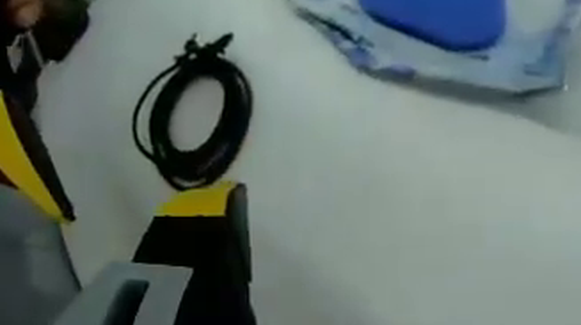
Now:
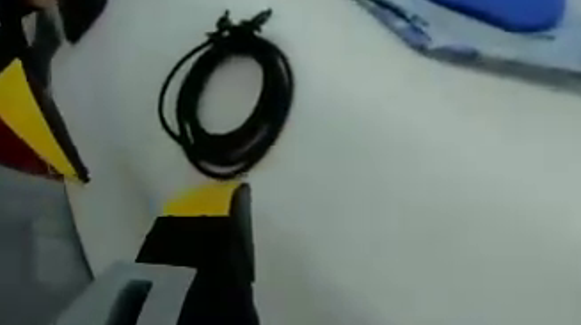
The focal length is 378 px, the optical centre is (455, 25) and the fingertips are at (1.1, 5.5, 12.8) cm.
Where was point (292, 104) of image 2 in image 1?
[251, 123]
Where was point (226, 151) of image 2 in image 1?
[194, 167]
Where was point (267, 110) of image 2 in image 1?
[227, 129]
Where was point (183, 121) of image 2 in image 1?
[156, 140]
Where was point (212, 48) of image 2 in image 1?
[180, 71]
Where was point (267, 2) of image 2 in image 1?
[229, 26]
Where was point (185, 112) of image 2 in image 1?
[157, 131]
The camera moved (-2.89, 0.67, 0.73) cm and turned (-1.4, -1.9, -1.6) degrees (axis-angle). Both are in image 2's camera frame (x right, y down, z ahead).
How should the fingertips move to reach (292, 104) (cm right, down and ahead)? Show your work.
In image 1: (251, 123)
Lens distortion: too large to triangulate
Depth ≈ 22.0 cm
Right of the camera ≈ -10.3 cm
Down from the camera ≈ 5.1 cm
From the fingertips = (right, down, depth) − fingertips = (-10.3, 5.1, 22.0) − (1.1, 5.5, 12.8) = (-11.4, -0.4, 9.2) cm
Would the fingertips close on that exact spot? no
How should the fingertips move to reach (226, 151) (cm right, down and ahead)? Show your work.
In image 1: (194, 167)
Lens distortion: too large to triangulate
Depth ≈ 19.5 cm
Right of the camera ≈ -14.3 cm
Down from the camera ≈ 7.9 cm
From the fingertips = (right, down, depth) − fingertips = (-14.3, 7.9, 19.5) − (1.1, 5.5, 12.8) = (-15.4, 2.4, 6.7) cm
Would the fingertips close on that exact spot? no
